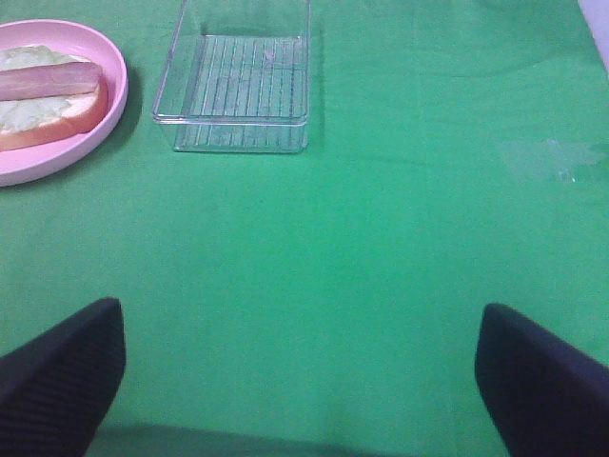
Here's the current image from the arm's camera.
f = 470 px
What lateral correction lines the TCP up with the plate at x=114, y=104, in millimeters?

It's 162 millimeters left.

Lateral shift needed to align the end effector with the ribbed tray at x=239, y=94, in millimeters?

57 millimeters left, roughly.

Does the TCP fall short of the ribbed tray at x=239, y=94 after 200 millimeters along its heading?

Yep

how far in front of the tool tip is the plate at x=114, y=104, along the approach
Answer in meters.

That'd be 0.33 meters.

